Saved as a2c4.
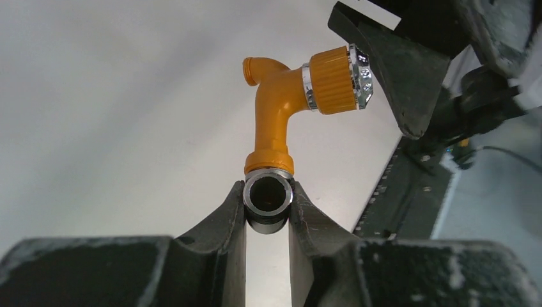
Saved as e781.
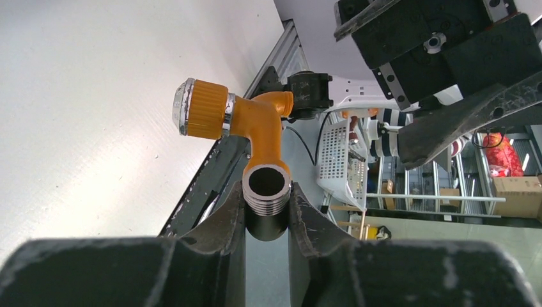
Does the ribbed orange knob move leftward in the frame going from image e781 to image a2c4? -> No
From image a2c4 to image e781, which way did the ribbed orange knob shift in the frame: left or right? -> Left
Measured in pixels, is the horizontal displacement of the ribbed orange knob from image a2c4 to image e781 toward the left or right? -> Left
